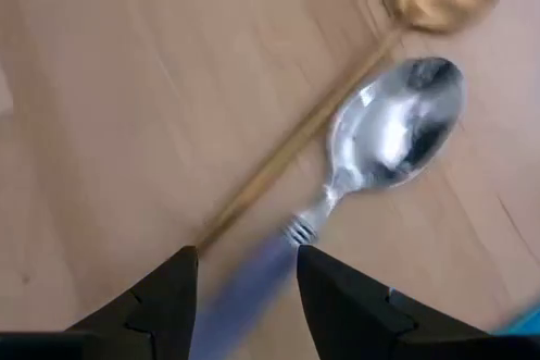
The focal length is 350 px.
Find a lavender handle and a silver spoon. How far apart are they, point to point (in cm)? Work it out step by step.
Lavender handle: pixel (227, 319), depth ≈ 12.0 cm
Silver spoon: pixel (391, 126), depth ≈ 12.3 cm
Gap across the image ≈ 8.8 cm
Depth gap = 12.3 - 12.0 = 0.3 cm
Straight-line distance = √(gap across the image² + depth gap²) = √(8.8² + 0.3²) = 8.8 cm
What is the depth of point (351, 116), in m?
0.125
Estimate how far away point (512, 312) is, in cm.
12.7
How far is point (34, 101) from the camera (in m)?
0.131
